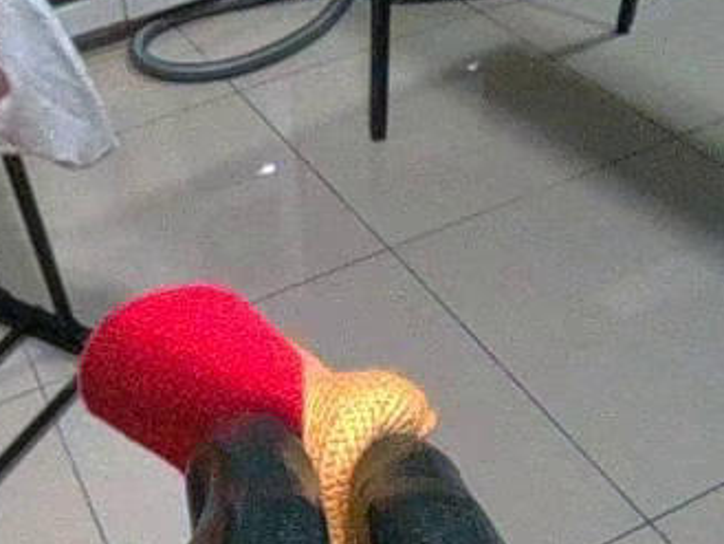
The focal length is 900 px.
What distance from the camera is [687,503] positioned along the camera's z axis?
966 millimetres

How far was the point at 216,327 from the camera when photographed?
0.110 m

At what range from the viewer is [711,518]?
0.954 m

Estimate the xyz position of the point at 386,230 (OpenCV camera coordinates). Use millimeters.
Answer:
(30, -56, 1271)

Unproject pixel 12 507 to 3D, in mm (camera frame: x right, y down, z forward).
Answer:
(-396, 266, 948)

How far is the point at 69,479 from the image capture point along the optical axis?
0.976 m

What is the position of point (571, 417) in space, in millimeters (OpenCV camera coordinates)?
(237, 169, 1043)

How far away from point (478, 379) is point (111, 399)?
98.6 centimetres

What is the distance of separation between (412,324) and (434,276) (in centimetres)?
9.1

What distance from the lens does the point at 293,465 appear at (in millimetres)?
78

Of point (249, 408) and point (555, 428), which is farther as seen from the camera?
point (555, 428)

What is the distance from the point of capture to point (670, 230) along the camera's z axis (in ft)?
4.142

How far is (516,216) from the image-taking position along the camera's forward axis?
128.8 centimetres

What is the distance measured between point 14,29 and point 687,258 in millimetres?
876

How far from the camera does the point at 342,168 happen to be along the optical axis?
1.373 metres

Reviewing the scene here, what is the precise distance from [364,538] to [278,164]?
132.4cm

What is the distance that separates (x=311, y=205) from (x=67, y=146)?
545mm

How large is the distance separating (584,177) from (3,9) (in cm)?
86.4

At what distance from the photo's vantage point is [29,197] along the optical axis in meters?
0.979
